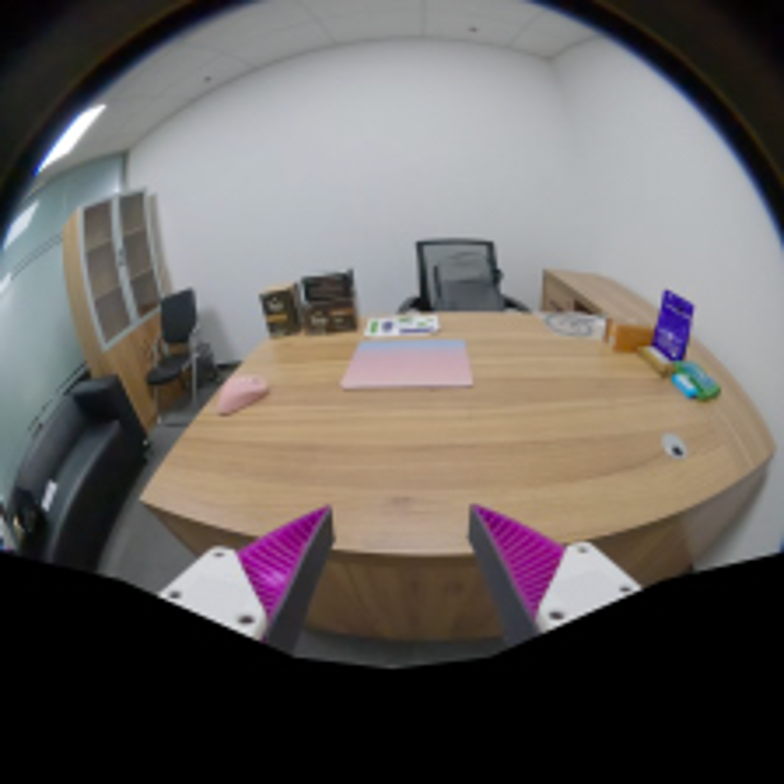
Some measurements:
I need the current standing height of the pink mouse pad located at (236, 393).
3.2 centimetres
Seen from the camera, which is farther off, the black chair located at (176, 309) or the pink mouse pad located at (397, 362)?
the black chair
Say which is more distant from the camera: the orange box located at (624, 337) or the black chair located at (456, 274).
the black chair
